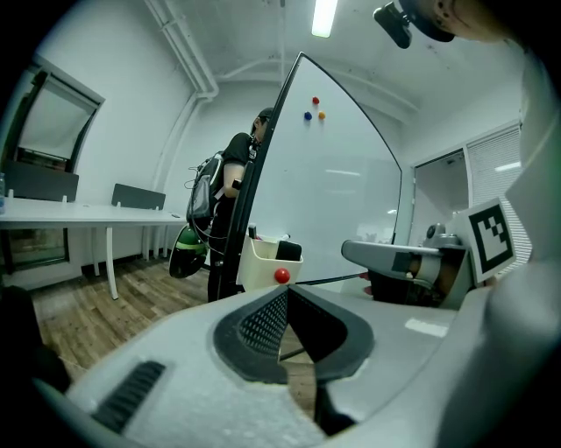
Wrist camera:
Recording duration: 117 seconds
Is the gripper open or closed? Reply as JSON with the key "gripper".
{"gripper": "open"}
Which sits further from the lens, the spot at <288, 251> or the box at <256, 265>?
The spot at <288, 251>
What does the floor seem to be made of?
The floor seems to be made of wood or wood-look planks.
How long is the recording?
The recording is 117 seconds long.
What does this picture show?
A wide-angle view from a gripper shows a whiteboard with magnets, a person in dark clothes wearing a backpack, and white tables in a bright room.
